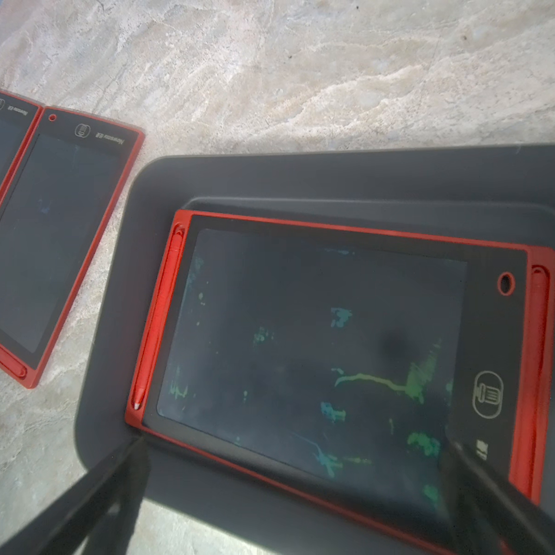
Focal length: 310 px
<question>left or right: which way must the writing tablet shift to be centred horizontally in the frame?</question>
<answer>Right</answer>
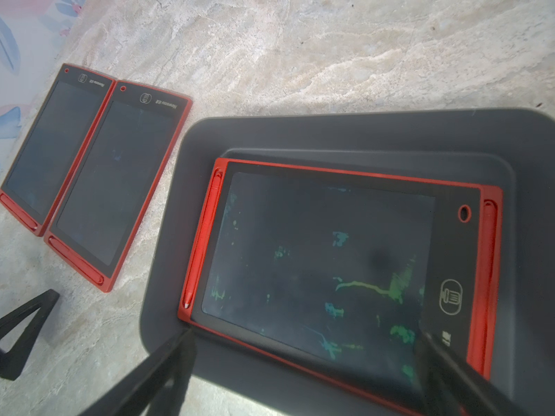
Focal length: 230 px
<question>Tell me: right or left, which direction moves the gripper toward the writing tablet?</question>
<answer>Left</answer>
